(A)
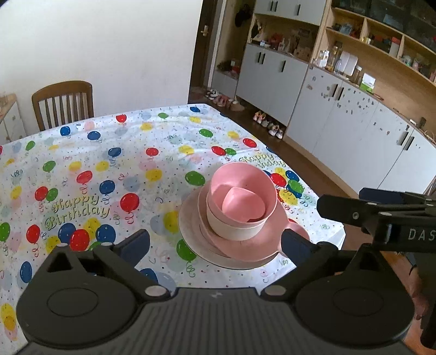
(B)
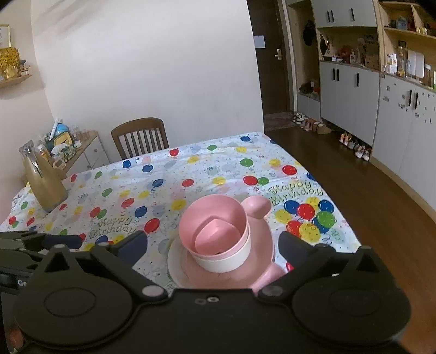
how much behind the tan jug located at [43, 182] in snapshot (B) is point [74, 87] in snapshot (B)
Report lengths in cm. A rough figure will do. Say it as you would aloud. Fifty-four centimetres
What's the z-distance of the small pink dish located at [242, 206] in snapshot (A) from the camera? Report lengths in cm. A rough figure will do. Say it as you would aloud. Thirty-five centimetres
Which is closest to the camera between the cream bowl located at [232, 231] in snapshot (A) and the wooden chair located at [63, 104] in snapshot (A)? The cream bowl
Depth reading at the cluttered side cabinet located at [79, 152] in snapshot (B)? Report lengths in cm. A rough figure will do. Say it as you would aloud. One hundred seven centimetres
